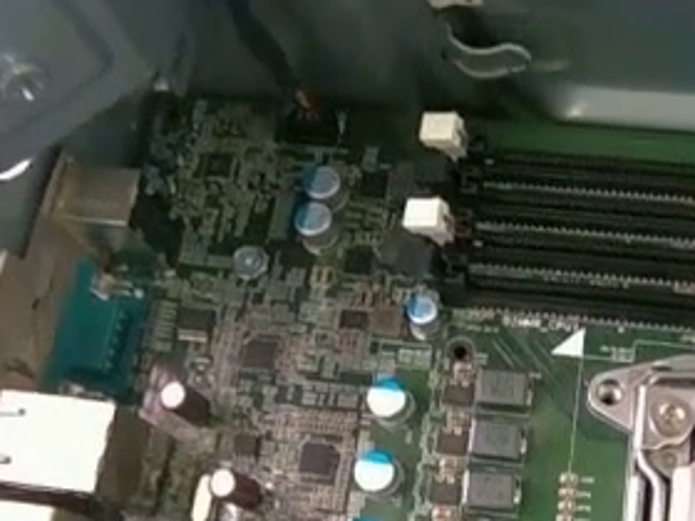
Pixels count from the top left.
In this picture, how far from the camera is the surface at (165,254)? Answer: 22.7 cm
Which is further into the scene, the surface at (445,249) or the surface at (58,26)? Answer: The surface at (445,249)
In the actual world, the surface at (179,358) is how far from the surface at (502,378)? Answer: 7.2 cm
